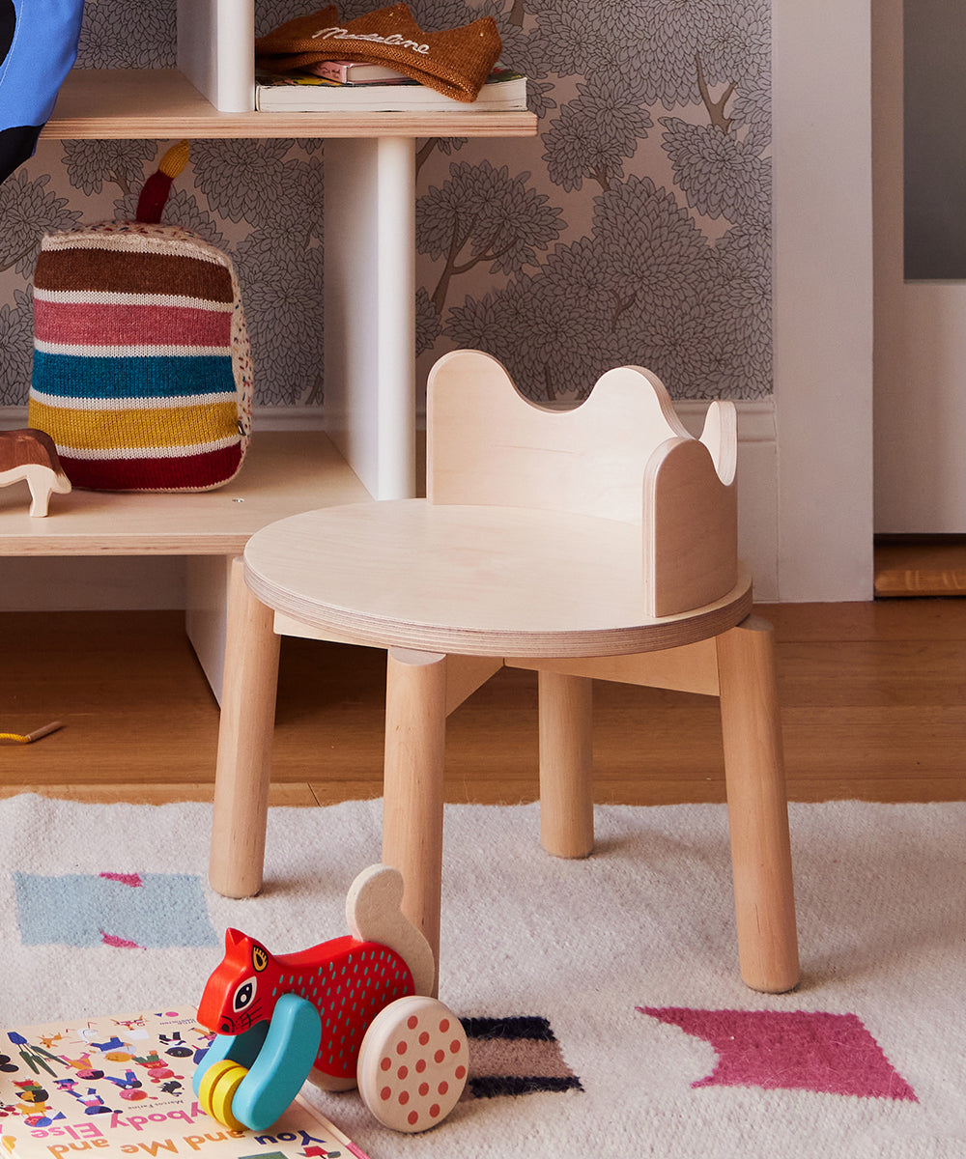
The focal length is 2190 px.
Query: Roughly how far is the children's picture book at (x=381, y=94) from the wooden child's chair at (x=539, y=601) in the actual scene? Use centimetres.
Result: 56 centimeters.
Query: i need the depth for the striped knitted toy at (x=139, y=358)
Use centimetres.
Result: 174 centimeters.
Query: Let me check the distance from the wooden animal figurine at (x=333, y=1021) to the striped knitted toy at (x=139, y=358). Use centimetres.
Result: 69 centimeters.
